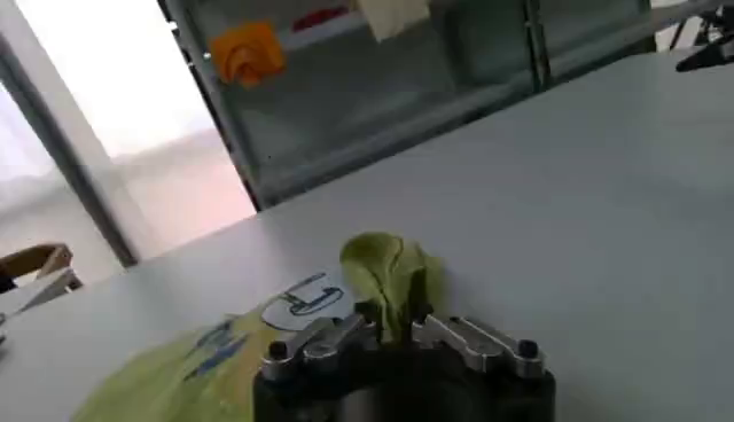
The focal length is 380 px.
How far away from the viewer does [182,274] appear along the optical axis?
19.05 inches

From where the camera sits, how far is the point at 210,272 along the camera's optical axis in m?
0.46

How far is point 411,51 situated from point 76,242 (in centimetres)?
164.6

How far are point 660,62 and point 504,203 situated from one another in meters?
0.50

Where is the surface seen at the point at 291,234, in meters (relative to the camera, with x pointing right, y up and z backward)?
(-0.096, -0.024, -0.478)

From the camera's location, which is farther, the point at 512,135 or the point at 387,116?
the point at 387,116

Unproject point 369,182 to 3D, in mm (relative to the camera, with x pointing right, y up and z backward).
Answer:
(2, 49, -562)

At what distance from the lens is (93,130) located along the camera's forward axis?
151.5 cm

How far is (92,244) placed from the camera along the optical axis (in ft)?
5.42

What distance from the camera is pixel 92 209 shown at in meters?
1.58

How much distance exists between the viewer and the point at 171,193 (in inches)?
64.63

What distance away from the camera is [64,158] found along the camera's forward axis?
1.51 metres

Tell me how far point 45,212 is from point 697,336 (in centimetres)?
206.1

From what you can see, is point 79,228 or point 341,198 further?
point 79,228

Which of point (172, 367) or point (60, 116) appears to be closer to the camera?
point (172, 367)

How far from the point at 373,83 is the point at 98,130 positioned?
112.9 cm

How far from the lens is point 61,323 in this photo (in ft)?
1.56

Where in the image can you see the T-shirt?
[383, 275]
